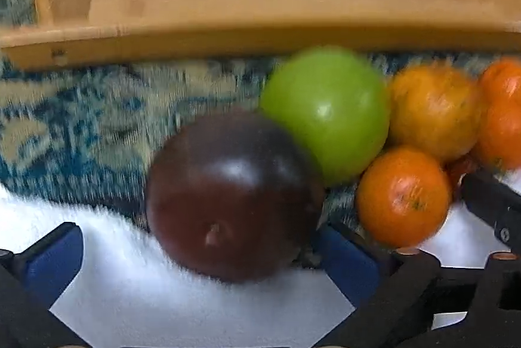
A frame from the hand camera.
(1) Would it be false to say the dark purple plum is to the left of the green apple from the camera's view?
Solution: no
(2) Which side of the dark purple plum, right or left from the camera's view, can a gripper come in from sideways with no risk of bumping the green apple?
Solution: left
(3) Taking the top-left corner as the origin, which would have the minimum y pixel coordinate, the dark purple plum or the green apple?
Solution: the green apple
